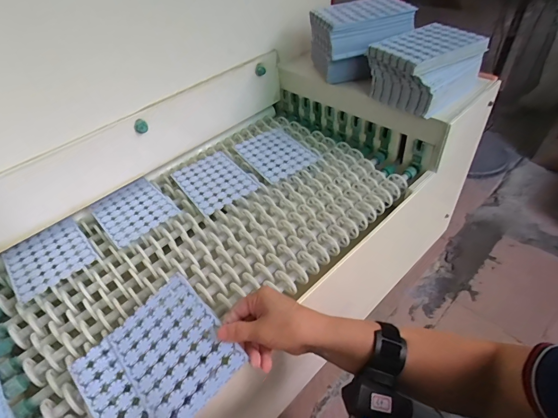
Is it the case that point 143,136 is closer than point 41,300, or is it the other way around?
point 41,300

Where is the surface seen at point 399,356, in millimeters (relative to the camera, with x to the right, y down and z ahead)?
(130, 159, 365)

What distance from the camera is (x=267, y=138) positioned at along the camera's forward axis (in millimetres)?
732

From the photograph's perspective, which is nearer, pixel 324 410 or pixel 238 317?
pixel 238 317

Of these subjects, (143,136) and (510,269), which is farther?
(510,269)

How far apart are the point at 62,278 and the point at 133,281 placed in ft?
0.365

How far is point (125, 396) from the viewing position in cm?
37.9

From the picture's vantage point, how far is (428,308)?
1421mm

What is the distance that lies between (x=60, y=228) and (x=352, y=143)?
58.8 cm

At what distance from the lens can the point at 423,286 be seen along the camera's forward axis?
149.3 cm

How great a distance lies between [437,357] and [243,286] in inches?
10.39

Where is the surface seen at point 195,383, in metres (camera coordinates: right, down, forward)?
(-0.092, 0.191, 0.370)

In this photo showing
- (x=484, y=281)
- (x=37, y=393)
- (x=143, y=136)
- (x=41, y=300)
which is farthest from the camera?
(x=484, y=281)

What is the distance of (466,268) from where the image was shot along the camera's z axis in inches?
60.08

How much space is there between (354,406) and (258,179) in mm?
408

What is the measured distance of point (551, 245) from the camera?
157.2 centimetres

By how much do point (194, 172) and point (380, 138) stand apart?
37.8 centimetres

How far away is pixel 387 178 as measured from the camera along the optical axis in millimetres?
633

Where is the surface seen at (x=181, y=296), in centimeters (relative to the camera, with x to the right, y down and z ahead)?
(-12.6, 11.2, 43.5)

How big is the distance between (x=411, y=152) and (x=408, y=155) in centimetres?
1.2

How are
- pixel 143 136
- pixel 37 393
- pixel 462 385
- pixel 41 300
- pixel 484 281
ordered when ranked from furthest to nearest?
1. pixel 484 281
2. pixel 143 136
3. pixel 41 300
4. pixel 37 393
5. pixel 462 385

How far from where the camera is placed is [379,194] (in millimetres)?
602

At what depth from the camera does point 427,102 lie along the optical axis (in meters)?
0.545
